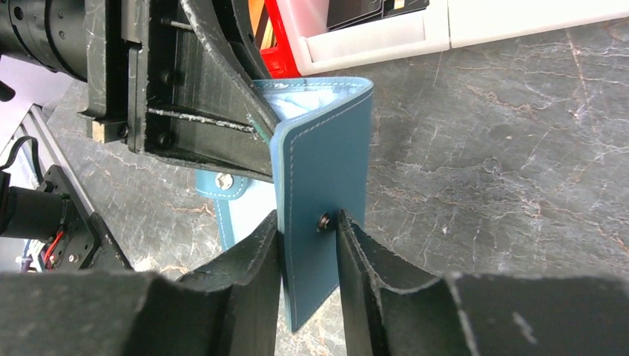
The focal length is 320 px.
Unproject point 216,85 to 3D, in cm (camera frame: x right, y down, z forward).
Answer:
(-4.4, -4.3, 14.7)

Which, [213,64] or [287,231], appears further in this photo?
[213,64]

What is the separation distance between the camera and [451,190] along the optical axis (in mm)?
222

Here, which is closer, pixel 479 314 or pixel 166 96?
pixel 479 314

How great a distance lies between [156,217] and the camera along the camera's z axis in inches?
14.07

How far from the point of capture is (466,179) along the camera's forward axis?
219 millimetres

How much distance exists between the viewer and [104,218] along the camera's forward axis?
0.403 m

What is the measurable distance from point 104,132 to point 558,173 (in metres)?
0.249

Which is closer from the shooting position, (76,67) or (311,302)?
(311,302)

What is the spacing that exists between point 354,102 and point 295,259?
65 millimetres

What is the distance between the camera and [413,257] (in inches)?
8.74

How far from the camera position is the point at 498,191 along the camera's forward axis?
208mm

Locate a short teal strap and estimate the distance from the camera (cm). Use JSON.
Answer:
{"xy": [222, 187], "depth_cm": 17.3}

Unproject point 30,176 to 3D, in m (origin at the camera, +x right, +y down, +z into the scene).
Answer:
(-0.455, -0.004, 0.513)

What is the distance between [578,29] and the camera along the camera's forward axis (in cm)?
21.2

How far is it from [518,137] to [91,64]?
0.245 metres

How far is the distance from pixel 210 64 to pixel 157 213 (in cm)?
26.5

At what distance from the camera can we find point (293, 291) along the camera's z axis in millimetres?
126
